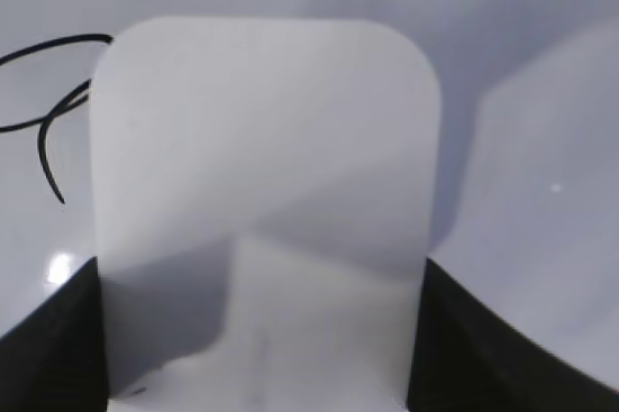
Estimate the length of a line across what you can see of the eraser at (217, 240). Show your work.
Physical size: about 6.0 cm
Endpoints: (97, 240), (427, 240)
Apparent size = 427 - 97 = 330 px
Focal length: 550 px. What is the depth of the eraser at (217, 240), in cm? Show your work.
Distance = focal length * physical size / apparent size = 550 * 6.0 / 330 = 10.0 cm
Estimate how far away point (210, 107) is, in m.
0.094
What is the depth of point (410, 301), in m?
0.102
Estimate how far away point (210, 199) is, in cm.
9.8
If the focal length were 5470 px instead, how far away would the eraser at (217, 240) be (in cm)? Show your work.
Distance = focal length * physical size / apparent size = 5470 * 6.0 / 330 = 99.5 cm
